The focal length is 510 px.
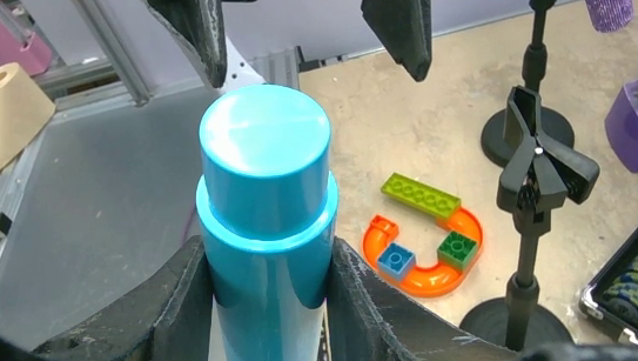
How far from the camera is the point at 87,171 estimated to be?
85.0 cm

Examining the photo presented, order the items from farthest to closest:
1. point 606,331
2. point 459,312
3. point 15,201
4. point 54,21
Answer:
point 54,21
point 15,201
point 459,312
point 606,331

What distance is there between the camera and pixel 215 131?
0.093 m

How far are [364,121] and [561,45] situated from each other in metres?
0.313

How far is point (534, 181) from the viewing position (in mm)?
299

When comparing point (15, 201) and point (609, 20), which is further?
point (15, 201)

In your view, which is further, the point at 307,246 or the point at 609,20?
the point at 609,20

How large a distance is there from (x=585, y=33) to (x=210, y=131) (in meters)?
0.838

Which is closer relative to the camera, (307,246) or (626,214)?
(307,246)

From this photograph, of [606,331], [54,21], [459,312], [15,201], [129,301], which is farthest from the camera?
[54,21]

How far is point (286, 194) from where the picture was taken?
9.4 cm

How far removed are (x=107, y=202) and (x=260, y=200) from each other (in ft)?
2.512

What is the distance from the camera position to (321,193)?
4.04 inches

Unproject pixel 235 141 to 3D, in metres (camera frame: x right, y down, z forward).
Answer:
(-0.015, -0.007, 0.093)

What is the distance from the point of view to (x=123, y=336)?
0.236 feet

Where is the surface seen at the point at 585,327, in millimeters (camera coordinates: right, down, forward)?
(263, 146, 525)

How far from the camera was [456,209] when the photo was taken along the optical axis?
62.0 centimetres

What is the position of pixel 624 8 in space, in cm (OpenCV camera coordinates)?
(29.8, -16.8, 52.3)

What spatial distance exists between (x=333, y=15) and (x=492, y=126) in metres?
0.348

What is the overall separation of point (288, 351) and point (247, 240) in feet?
0.168

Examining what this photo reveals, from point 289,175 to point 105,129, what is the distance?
914 mm

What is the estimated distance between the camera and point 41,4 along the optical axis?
3.381ft

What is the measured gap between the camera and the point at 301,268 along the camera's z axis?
11.1 centimetres
